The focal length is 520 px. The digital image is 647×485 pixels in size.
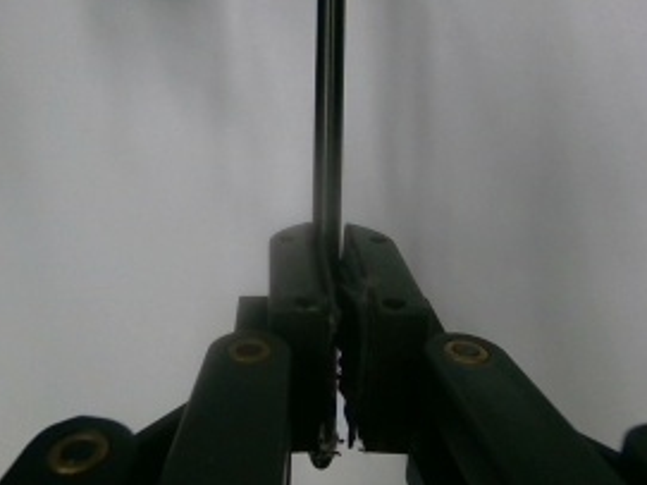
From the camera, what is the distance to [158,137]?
17.5cm

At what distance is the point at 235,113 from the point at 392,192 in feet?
0.196

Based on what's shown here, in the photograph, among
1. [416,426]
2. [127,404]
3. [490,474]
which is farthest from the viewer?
[127,404]

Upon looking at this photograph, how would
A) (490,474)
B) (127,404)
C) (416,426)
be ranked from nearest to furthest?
(490,474), (416,426), (127,404)

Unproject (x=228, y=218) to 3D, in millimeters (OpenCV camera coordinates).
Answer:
(-32, -8, 173)

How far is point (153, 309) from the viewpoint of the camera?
17.1cm

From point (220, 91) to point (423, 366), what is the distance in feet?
0.440

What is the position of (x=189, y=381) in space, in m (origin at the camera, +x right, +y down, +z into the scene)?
(-0.045, 0.046, 0.170)

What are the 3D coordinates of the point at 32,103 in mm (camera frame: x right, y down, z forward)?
(-104, -50, 176)

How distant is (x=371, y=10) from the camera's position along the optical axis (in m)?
0.178

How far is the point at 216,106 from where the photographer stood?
176 mm

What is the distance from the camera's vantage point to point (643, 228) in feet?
0.568

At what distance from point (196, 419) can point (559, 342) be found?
144 mm

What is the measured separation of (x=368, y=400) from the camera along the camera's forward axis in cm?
7.6

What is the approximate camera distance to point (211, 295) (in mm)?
172

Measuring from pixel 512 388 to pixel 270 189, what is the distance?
0.398 feet

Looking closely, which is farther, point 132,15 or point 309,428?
point 132,15

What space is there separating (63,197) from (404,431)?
14.8 cm

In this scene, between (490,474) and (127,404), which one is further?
(127,404)

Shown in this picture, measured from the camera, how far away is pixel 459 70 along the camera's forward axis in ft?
0.580

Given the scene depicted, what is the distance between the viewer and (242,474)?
0.049 metres

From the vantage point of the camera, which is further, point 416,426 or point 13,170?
point 13,170

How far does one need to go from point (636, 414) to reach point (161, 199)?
0.167 metres
